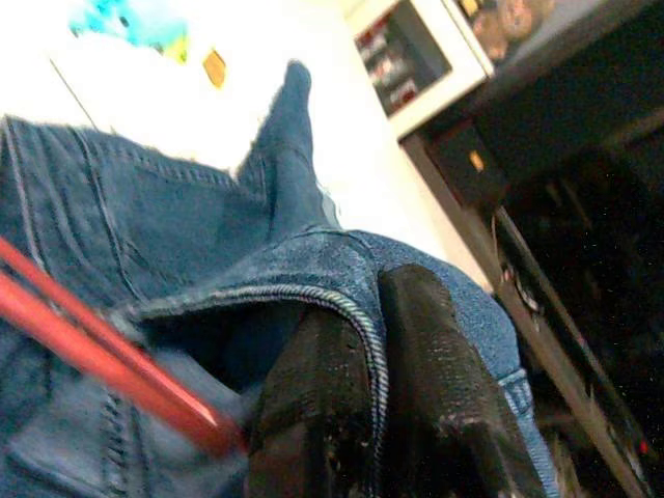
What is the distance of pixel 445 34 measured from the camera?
114.1cm

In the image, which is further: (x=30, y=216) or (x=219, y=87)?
(x=219, y=87)

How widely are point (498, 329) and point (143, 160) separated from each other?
0.21 meters

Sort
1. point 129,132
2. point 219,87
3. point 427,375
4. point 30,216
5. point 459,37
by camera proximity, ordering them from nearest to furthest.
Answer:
point 427,375
point 30,216
point 129,132
point 219,87
point 459,37

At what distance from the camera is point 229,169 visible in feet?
0.99

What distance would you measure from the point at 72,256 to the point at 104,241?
1.8cm

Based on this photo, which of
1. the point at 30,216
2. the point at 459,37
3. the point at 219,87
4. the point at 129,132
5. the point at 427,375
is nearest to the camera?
the point at 427,375

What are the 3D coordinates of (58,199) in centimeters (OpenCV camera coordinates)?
(-12.6, -1.9, 19.5)

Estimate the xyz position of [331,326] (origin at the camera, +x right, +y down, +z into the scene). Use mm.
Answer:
(0, 14, 69)

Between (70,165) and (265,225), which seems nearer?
(70,165)

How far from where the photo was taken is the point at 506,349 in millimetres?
125

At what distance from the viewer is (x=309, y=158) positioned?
0.35m

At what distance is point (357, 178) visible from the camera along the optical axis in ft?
1.92

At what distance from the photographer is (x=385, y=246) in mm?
114

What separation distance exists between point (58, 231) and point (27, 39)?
0.16 m

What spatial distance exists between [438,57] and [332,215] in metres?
0.91

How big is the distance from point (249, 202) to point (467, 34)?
1.07m

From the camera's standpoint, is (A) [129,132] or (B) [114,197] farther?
(A) [129,132]

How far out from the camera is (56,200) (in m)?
0.20

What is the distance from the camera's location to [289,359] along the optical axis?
6.4cm

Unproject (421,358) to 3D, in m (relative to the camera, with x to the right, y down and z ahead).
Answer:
(0.014, 0.018, 0.064)

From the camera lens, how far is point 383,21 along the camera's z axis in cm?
121.3
